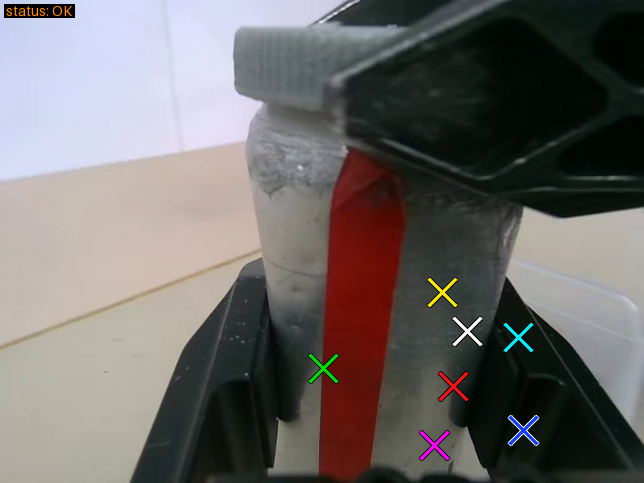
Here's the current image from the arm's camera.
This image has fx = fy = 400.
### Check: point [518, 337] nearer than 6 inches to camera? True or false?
true

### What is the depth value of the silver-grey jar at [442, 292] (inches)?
2.3

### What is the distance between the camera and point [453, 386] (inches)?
2.6

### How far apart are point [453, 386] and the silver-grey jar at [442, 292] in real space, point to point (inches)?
0.8

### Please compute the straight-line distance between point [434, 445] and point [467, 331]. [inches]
1.0

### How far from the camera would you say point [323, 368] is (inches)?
2.5

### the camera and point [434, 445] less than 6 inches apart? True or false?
true

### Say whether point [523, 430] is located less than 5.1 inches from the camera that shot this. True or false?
true

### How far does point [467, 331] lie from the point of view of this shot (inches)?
2.4

